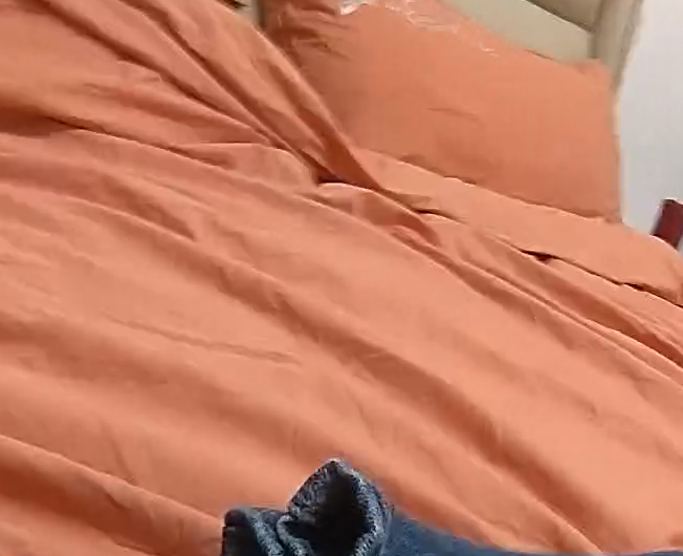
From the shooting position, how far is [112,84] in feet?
2.292

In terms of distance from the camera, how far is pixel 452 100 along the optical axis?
103.6 cm

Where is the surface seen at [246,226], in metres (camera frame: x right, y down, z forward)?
(-0.069, -0.039, 0.568)

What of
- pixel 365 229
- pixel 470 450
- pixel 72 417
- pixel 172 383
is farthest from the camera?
pixel 365 229

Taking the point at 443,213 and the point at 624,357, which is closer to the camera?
the point at 624,357

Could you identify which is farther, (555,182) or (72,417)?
(555,182)

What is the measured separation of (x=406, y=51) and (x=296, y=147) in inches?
11.40

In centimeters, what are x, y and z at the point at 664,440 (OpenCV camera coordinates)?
(22.5, 10.4, 49.5)

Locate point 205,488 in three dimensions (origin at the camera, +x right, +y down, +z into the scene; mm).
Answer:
(-53, 81, 291)

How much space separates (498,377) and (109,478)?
309 millimetres

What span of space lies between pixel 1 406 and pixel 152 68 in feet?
1.728

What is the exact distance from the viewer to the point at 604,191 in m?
1.201

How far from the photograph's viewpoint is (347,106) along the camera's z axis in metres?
0.982

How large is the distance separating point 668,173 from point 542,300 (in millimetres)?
1248

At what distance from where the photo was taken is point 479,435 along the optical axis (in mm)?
407

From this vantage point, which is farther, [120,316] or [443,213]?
[443,213]

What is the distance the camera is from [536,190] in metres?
1.093

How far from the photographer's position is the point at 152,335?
403mm

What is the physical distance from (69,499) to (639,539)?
0.280m

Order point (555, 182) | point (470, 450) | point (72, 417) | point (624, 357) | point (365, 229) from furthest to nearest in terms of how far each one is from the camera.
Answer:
point (555, 182) > point (365, 229) > point (624, 357) > point (470, 450) > point (72, 417)

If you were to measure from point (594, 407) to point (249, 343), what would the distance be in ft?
0.794

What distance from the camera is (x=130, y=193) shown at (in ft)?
1.852

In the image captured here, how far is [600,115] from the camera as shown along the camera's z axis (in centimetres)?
125.5
